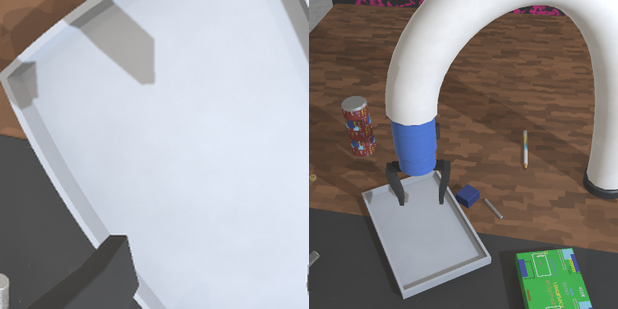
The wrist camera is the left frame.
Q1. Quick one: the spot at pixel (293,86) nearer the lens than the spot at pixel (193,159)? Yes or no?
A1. Yes.

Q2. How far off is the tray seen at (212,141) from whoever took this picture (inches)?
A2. Maybe 6.2 in.

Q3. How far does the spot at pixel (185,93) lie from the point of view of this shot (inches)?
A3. The camera is 6.1 in from the spot at pixel (185,93).

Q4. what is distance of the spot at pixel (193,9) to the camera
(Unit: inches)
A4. I'd say 5.6 in.

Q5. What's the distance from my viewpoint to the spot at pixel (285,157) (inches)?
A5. About 5.9 in.

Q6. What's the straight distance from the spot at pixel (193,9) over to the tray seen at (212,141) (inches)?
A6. Somewhere around 2.6 in.

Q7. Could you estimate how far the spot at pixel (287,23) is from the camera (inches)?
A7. About 5.1 in from the camera.

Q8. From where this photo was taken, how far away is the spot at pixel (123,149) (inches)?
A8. Estimated at 6.9 in.

